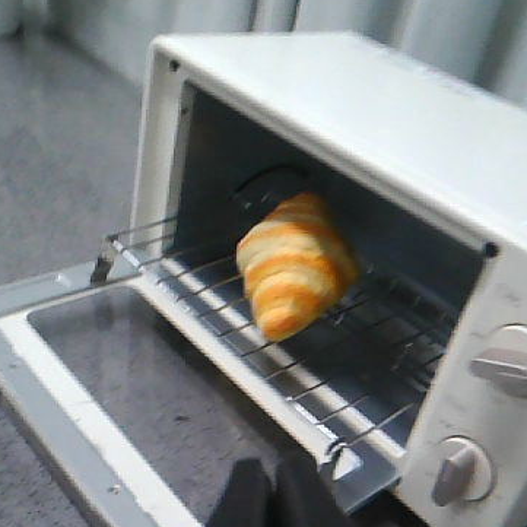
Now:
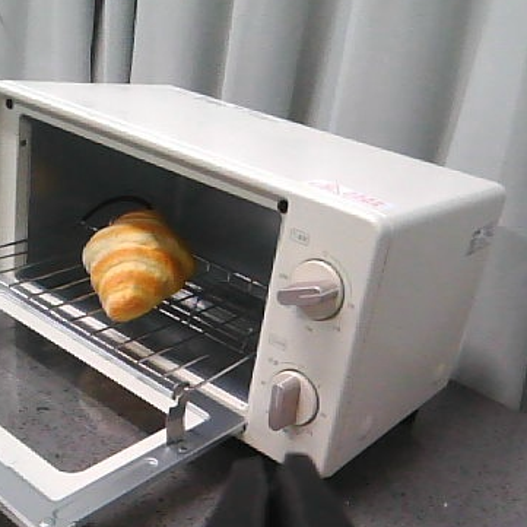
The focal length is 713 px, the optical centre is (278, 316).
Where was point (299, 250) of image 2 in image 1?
[506, 311]
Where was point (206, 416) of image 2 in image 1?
[357, 463]
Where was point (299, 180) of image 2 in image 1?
[515, 219]
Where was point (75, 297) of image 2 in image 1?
[217, 283]
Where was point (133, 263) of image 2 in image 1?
[293, 274]
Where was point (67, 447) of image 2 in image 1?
[204, 473]
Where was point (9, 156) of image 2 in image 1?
[168, 125]
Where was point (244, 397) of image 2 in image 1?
[400, 443]
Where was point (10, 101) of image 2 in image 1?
[175, 64]
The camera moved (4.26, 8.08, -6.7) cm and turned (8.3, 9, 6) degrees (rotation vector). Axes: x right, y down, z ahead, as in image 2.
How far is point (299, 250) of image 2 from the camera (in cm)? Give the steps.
In image 1: (506, 311)
Lens distortion: small
Without the rotation = (506, 311) rotated by (-8.3, -9, -6) degrees = (392, 396)
Disparity in y = 396 − 250 = 146 px
Pixels from centre = 396 − 316 = 80 px
Depth = (focal length × move down − pixels from centre × move ahead) / disparity = (713 × 8.08 − 80 × (-6.7)) / 146 = (5761.04 − (-536)) / 146 = 6297.04 / 146 = 43.1 cm
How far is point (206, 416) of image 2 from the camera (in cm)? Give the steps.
In image 1: (357, 463)
Lens distortion: small
Without the rotation = (357, 463) rotated by (-8.3, -9, -6) degrees = (267, 570)
Disparity in y = 570 − 416 = 154 px
Pixels from centre = 570 − 316 = 254 px
Depth = (focal length × move down − pixels from centre × move ahead) / disparity = (713 × 8.08 − 254 × (-6.7)) / 154 = (5761.04 − (-1701.8)) / 154 = 7462.84 / 154 = 48.5 cm
